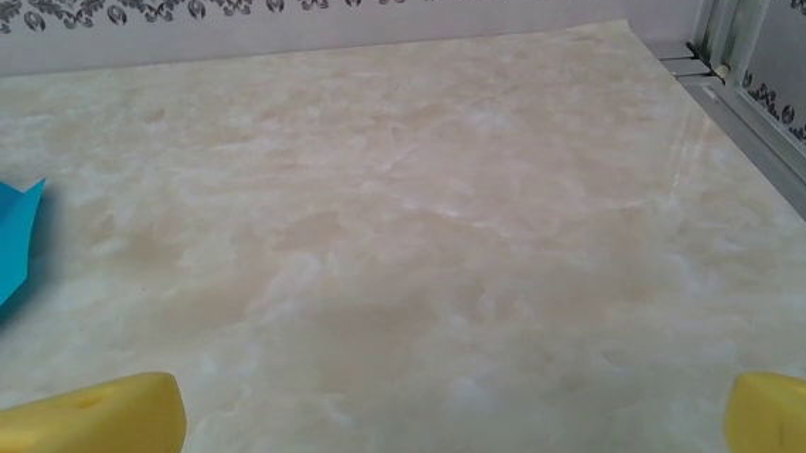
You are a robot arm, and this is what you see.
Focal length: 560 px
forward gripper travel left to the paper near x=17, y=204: 7.8 inches.
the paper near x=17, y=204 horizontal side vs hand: Left.
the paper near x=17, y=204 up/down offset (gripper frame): 2.6 inches down.
